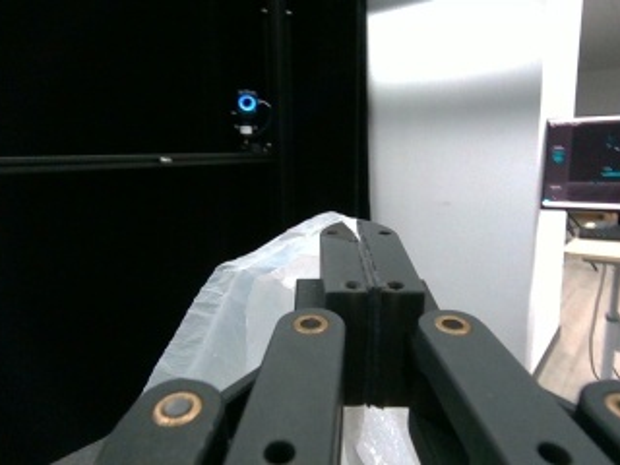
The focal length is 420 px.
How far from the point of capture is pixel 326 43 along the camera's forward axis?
1527 millimetres

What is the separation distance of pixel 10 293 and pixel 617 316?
199.5cm

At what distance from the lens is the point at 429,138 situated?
1.779 metres

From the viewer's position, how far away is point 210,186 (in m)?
1.530

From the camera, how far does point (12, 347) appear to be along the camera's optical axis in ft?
3.731

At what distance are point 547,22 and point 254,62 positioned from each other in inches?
41.76

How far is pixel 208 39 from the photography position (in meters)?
1.435

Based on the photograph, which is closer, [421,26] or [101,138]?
[101,138]

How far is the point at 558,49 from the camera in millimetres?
1631

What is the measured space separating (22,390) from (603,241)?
1858mm

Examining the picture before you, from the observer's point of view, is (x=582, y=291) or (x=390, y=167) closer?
(x=390, y=167)

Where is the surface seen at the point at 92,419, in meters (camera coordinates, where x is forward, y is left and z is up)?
(1.321, 0.679, -0.584)

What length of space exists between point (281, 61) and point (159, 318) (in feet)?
3.335

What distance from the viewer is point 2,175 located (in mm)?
987

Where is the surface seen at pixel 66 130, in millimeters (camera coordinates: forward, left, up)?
(1148, 657, 276)

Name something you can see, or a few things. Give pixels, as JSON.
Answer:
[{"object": "bag", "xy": [239, 310]}]

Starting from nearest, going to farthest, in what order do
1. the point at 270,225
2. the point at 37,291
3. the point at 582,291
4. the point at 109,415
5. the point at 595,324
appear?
the point at 37,291, the point at 109,415, the point at 270,225, the point at 595,324, the point at 582,291

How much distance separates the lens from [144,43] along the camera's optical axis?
1278mm
